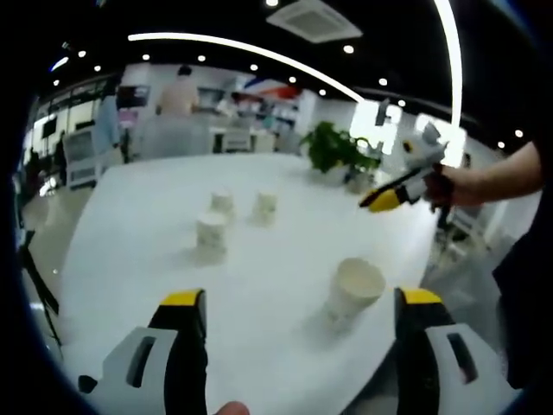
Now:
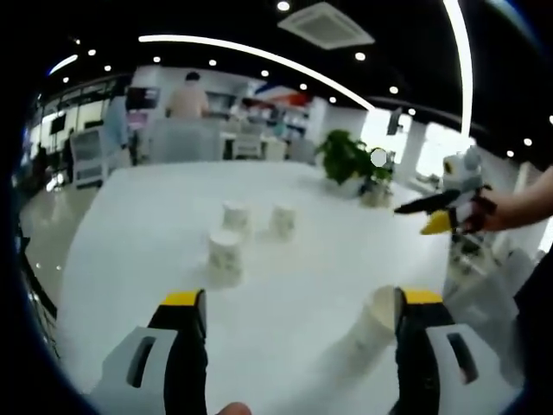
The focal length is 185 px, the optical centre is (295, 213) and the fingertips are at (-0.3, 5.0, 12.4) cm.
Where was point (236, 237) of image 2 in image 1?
[221, 219]
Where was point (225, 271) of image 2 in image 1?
[211, 250]
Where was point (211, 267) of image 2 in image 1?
[199, 248]
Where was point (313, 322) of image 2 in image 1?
[290, 295]
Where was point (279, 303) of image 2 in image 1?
[260, 277]
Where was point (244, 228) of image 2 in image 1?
[229, 211]
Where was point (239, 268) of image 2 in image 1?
[224, 247]
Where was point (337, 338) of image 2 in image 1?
[313, 309]
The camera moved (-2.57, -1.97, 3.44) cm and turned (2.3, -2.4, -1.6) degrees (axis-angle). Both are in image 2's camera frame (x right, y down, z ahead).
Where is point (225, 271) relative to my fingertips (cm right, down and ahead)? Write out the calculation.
Match in image 1: (211, 250)
Lens distortion: too large to triangulate
Depth by eye ≈ 25.5 cm
Right of the camera ≈ -10.7 cm
Down from the camera ≈ 8.9 cm
Offset = (right, down, depth) − fingertips = (-10.7, 8.9, 25.5) − (-0.3, 5.0, 12.4) = (-10.4, 3.9, 13.1) cm
Between the fingers? no
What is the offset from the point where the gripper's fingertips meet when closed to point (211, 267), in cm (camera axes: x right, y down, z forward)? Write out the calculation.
Match in image 1: (199, 248)
Lens distortion: too large to triangulate
Depth by eye ≈ 25.9 cm
Right of the camera ≈ -13.3 cm
Down from the camera ≈ 8.5 cm
Offset = (right, down, depth) − fingertips = (-13.3, 8.5, 25.9) − (-0.3, 5.0, 12.4) = (-13.0, 3.5, 13.5) cm
Between the fingers? no
